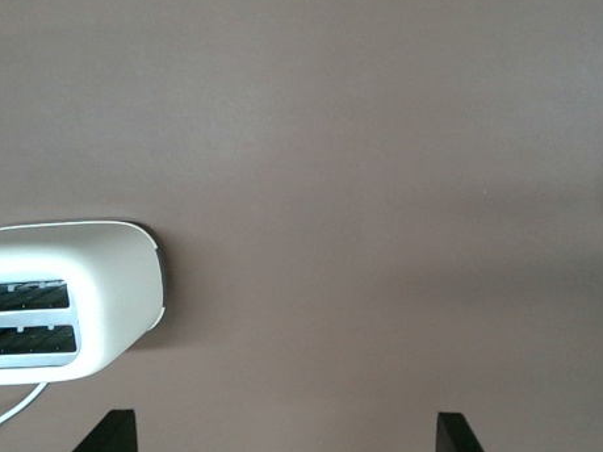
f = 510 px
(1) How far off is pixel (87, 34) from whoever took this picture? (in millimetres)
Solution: Roughly 575 millimetres from the viewpoint.
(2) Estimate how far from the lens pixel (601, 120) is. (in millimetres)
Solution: The depth is 551 millimetres.
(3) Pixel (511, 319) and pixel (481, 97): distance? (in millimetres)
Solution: Roughly 258 millimetres.
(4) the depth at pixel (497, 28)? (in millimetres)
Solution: Depth: 546 millimetres.
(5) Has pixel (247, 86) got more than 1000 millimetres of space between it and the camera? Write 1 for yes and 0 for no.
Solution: 0
